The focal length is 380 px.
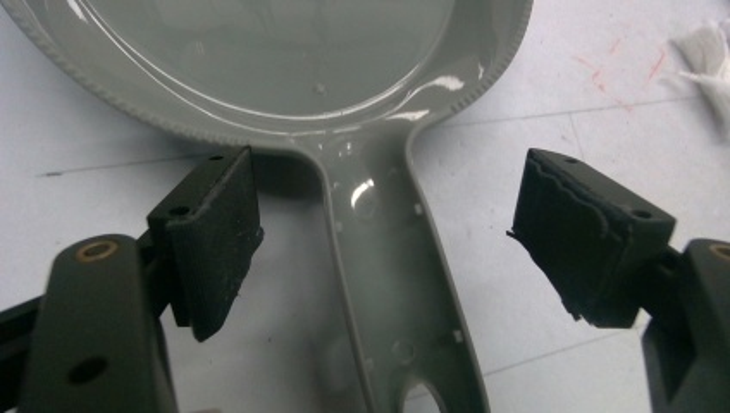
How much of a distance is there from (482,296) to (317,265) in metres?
0.061

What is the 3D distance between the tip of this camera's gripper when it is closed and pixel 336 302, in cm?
4.3

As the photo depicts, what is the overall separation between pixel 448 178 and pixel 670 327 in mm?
85

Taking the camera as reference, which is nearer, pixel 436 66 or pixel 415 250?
pixel 415 250

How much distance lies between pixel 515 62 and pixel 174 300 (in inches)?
6.14

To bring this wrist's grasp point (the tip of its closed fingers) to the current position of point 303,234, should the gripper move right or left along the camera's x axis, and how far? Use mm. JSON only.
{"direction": "left", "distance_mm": 26}

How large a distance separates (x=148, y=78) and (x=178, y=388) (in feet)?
0.309

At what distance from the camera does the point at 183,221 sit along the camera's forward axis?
0.070m

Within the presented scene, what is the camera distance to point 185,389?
4.37 inches

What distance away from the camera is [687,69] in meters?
0.182

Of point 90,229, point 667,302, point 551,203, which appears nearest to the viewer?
point 667,302

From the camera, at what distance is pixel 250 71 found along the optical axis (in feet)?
0.440

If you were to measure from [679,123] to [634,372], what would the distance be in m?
0.116

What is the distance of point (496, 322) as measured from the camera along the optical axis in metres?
0.135

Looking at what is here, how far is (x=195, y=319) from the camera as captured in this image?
2.99 inches

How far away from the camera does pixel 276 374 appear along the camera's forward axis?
0.117m

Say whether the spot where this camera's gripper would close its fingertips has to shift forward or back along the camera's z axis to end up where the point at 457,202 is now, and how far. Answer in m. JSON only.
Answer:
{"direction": "forward", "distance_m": 0.034}

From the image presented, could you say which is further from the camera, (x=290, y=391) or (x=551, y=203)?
(x=290, y=391)

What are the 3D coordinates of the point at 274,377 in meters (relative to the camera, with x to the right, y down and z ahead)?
(-0.028, 0.054, 0.117)

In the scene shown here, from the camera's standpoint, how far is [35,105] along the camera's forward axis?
0.388 feet

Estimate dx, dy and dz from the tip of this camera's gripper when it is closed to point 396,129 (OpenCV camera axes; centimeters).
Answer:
(0.5, -1.9, 0.9)

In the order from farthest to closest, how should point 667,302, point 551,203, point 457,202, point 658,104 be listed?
1. point 658,104
2. point 457,202
3. point 551,203
4. point 667,302

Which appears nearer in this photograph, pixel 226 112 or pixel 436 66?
pixel 226 112

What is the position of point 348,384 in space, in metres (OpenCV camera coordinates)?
(-0.005, 0.058, 0.121)

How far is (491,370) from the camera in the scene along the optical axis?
13.1cm

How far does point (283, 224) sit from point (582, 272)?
8.8 centimetres

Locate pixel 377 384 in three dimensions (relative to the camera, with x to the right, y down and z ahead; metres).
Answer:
(0.003, 0.037, 0.077)
